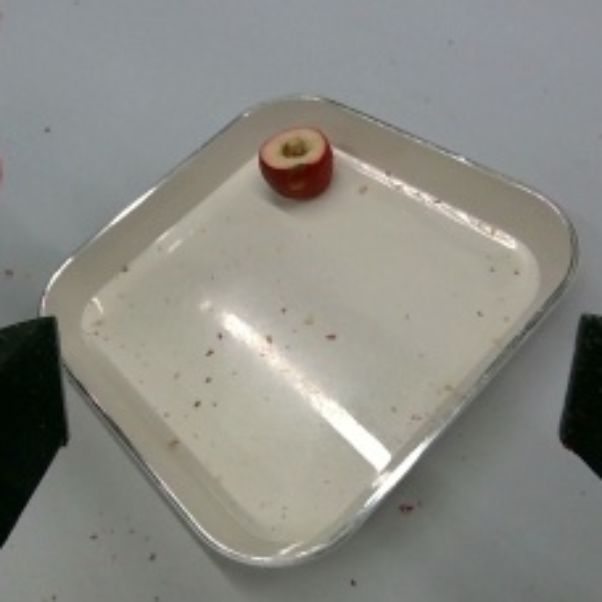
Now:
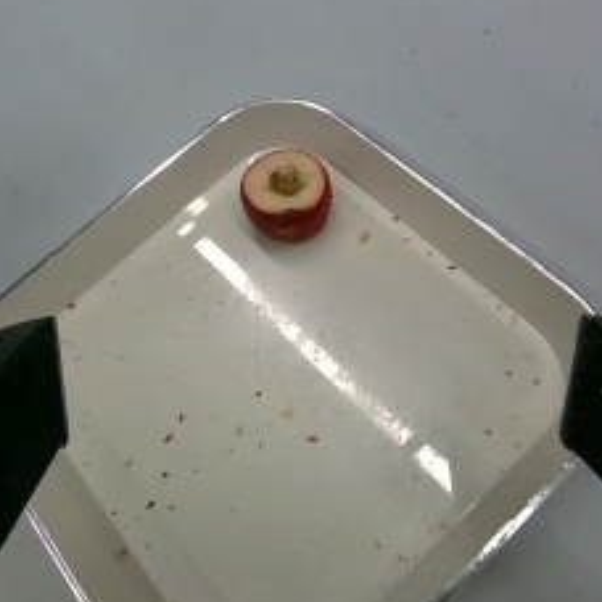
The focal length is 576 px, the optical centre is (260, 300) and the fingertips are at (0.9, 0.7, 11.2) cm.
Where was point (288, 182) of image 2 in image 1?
[297, 148]
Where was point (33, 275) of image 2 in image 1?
[91, 246]
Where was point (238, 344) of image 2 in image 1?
[265, 277]
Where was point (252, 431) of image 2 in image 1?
[280, 338]
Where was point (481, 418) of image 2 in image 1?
[472, 304]
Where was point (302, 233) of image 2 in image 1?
[311, 190]
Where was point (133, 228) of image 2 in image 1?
[173, 204]
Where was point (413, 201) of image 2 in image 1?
[400, 157]
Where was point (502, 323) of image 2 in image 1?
[483, 235]
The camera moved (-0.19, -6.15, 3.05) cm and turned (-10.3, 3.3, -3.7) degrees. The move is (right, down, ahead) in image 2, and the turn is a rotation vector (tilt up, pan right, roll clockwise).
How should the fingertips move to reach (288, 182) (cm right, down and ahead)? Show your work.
Same point in image 1: (297, 148)
Lens distortion: small
With the camera's turn undone = (297, 148) rotated by (10.3, -3.3, 3.7) degrees = (279, 33)
Parallax in y = 33 - 182 = -149 px
Pixels from centre = 33 - 300 = -267 px
Depth = (focal length * move down - pixels from centre * move ahead) / parallax = (576 * (-6.15) - (-267) * 3.05) / (-149) = (-3542.4 - (-814.35)) / (-149) = -2728.05 / (-149) = 18.3 cm
Right of the camera = (x - centre x) * depth / focal length = (288 - 260) * 18.3 / 576 = 0.9 cm
Down from the camera = (y - centre y) * depth / focal length = (182 - 300) * 18.3 / 576 = -3.7 cm
Offset = (right, down, depth) - fingertips = (0.9, -3.7, 18.3) - (0.9, 0.7, 11.2) = (0.0, -4.4, 7.1) cm
Between the fingers? no
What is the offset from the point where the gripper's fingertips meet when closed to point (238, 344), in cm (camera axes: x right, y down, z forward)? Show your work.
Same point in image 1: (265, 277)
Lens distortion: small
With the camera's turn undone = (265, 277) rotated by (10.3, -3.3, 3.7) degrees = (236, 171)
Parallax in y = 171 - 344 = -173 px
Pixels from centre = 171 - 300 = -129 px
Depth = (focal length * move down - pixels from centre * move ahead) / parallax = (576 * (-6.15) - (-129) * 3.05) / (-173) = (-3542.4 - (-393.45)) / (-173) = -3148.95 / (-173) = 18.2 cm
Right of the camera = (x - centre x) * depth / focal length = (238 - 260) * 18.2 / 576 = -0.7 cm
Down from the camera = (y - centre y) * depth / focal length = (344 - 300) * 18.2 / 576 = 1.4 cm
Offset = (right, down, depth) - fingertips = (-0.7, 1.4, 18.2) - (0.9, 0.7, 11.2) = (-1.6, 0.7, 7.0) cm
Between the fingers? no
